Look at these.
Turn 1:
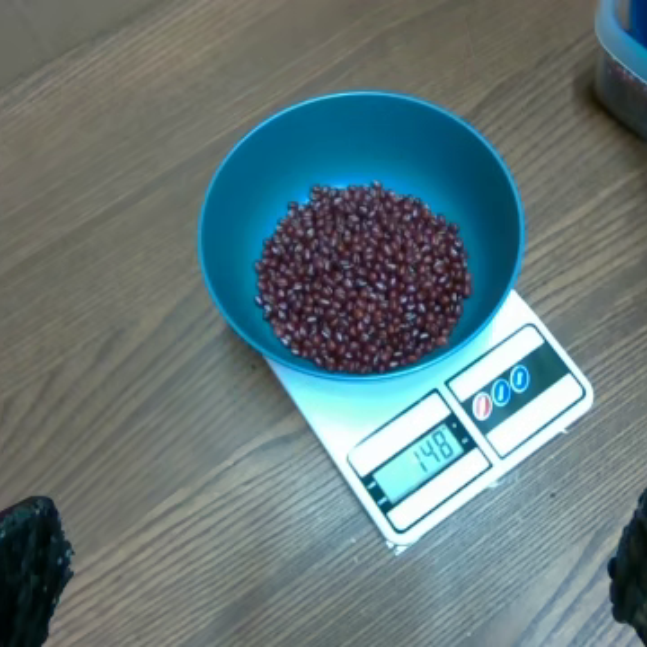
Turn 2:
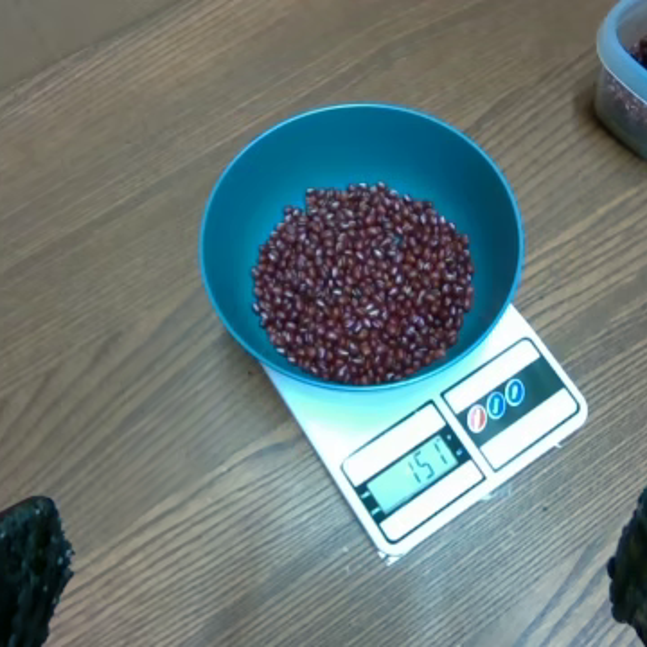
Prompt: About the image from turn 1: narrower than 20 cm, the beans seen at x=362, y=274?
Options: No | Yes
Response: Yes

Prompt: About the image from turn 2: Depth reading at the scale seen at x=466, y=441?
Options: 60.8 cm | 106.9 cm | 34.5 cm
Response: 34.5 cm

